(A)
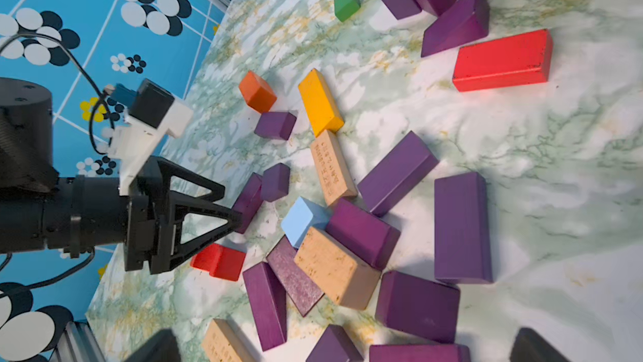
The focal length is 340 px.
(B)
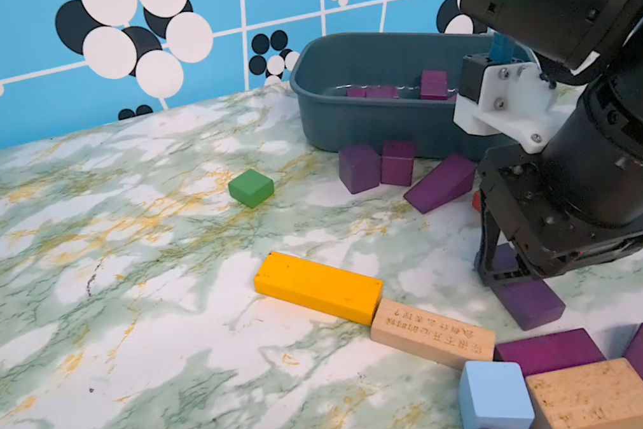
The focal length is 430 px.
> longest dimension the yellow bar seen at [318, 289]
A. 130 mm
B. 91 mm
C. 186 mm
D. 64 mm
B
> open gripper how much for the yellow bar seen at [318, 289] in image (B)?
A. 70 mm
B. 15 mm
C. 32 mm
C
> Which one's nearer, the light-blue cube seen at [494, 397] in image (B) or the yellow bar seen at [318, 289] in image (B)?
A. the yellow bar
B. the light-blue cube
B
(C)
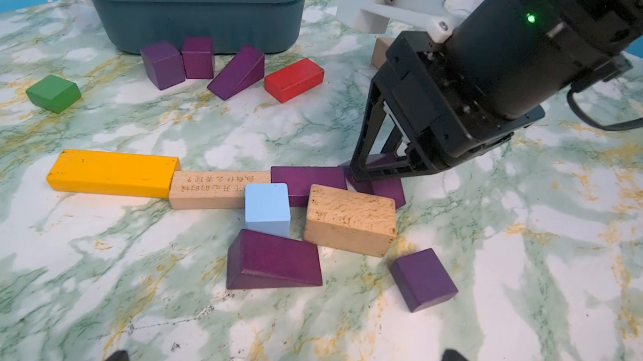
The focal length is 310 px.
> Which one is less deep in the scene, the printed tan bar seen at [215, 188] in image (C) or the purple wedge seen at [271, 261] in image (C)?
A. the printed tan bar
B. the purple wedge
B
